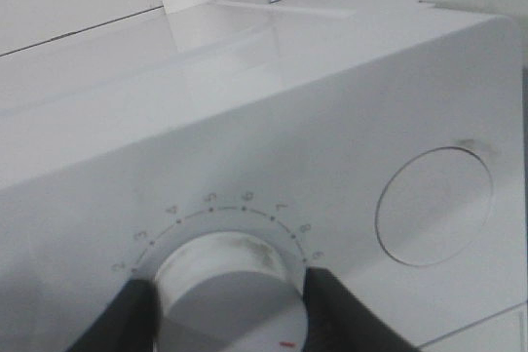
Input: Am I right that the round flat disc is wider than 2 cm?
Output: yes
Input: How far does the camera sit from the round flat disc?
Output: ~13.3 cm
